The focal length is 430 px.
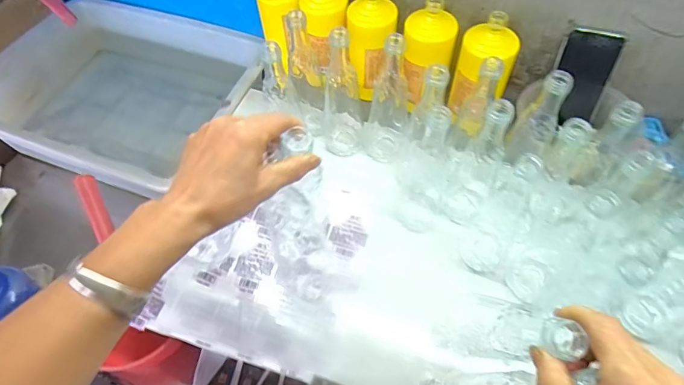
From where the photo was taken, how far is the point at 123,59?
1.067 metres

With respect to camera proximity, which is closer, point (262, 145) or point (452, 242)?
point (262, 145)

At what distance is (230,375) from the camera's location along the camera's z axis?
640 mm

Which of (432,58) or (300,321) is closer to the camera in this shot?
(300,321)

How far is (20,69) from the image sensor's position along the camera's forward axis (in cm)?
88.5

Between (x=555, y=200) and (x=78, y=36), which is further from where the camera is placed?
(x=78, y=36)

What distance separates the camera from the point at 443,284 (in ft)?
2.001

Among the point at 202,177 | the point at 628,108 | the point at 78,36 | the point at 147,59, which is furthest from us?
the point at 147,59

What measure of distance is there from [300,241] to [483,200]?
26.5cm

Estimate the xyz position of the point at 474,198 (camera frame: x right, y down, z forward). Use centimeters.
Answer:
(18.7, 0.9, 61.0)

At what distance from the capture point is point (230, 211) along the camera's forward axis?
312 millimetres

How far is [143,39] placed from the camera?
3.438ft

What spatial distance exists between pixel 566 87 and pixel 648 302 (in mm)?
289

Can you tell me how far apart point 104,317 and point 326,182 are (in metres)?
0.430

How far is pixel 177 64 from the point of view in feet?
3.569

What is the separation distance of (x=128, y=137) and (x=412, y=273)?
2.141 ft

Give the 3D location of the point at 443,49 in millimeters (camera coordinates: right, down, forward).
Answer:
(154, -219, 660)

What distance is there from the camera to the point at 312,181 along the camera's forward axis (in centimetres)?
67.4

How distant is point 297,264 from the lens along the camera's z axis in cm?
59.9

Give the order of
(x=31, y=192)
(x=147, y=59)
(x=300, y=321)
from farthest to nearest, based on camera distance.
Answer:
(x=147, y=59), (x=31, y=192), (x=300, y=321)

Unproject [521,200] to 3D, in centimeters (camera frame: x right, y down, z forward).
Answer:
(24.4, 1.1, 58.8)

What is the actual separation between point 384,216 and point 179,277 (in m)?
0.305

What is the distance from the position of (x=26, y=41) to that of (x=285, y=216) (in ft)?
2.344
